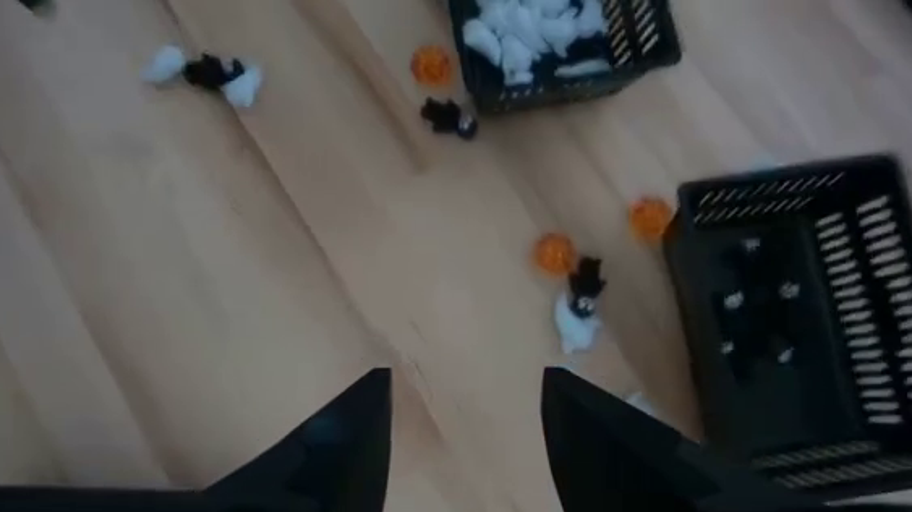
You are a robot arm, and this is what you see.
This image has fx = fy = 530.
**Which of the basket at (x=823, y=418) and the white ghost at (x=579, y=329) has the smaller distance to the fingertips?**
the white ghost

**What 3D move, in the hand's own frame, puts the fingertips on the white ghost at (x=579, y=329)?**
7.8 cm right, 6.6 cm down, 17.0 cm forward

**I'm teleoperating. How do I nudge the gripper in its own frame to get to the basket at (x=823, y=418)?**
21.2 cm right, 11.0 cm down, 15.0 cm forward

